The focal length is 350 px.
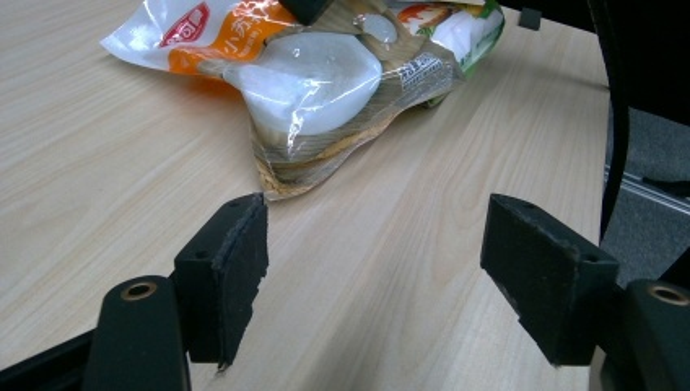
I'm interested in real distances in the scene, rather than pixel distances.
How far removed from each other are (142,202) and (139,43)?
13.5cm

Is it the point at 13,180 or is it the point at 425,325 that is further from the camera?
the point at 13,180

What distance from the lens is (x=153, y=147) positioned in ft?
0.67

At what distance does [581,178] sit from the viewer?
221mm

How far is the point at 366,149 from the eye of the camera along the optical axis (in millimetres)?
220

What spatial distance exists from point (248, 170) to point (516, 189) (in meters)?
0.16

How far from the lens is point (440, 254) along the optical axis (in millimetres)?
176

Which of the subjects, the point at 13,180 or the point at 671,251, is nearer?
the point at 13,180

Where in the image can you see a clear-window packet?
(314, 80)

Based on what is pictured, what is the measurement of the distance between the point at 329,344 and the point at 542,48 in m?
0.33

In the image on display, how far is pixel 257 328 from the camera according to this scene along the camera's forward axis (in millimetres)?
146

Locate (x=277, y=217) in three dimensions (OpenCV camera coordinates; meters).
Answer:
(-0.035, 0.011, 0.182)

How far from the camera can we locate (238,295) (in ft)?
0.25

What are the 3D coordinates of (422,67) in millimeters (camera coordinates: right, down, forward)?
(47, -78, 214)

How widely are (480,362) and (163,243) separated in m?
0.15

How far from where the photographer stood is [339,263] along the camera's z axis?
0.552ft

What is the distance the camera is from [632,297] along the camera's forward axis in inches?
2.51

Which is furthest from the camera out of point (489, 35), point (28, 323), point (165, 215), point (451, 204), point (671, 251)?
point (671, 251)
